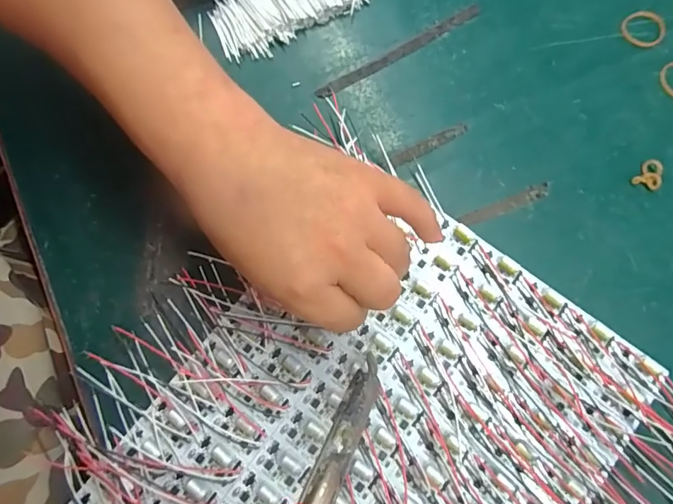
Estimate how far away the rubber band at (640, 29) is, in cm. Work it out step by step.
Endpoints: (619, 29), (666, 29)
Real size ≈ 3.5 cm
Size in pixels = 666 - 619 = 47 px
Focal length ≈ 450 px
Depth = focal length · real size / size in pixels = 450 · 3.5 / 47 = 33.5 cm
